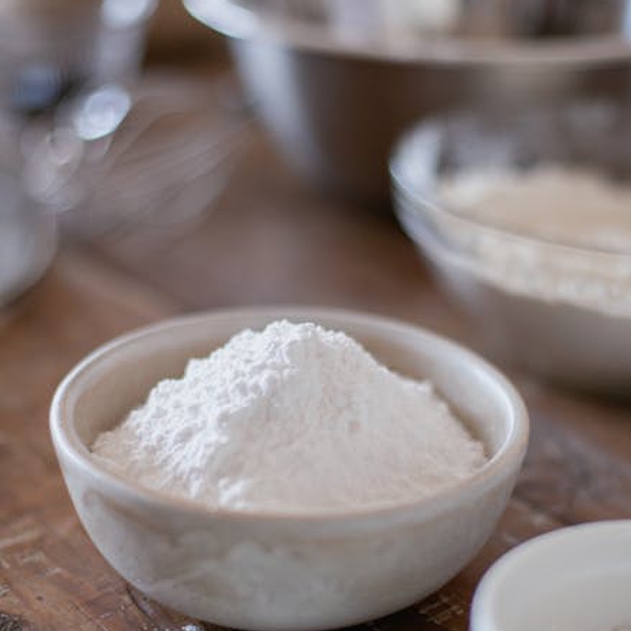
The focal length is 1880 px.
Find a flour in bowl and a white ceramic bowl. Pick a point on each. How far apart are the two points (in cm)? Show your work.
Flour in bowl: at (292, 430), depth ≈ 53.5 cm
White ceramic bowl: at (283, 545), depth ≈ 50.8 cm
Gap across the image ≈ 3.1 cm
Depth gap = 53.5 − 50.8 = 2.7 cm
Straight-line distance = √(gap across the image² + depth gap²) = √(3.1² + 2.7²) = 4.1 cm
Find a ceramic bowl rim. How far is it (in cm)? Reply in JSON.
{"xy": [318, 521], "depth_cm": 50.5}
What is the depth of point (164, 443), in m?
0.547
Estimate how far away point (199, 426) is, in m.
0.543
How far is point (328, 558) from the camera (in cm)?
51.2
